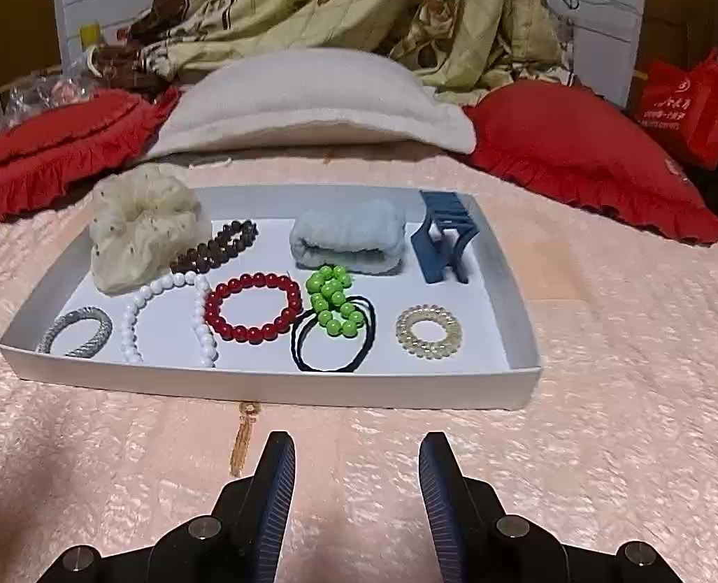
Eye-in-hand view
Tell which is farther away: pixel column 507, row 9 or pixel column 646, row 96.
pixel column 646, row 96
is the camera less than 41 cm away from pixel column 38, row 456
yes
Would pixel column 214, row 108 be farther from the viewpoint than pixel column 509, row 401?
yes
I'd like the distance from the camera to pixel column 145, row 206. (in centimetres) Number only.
33.4
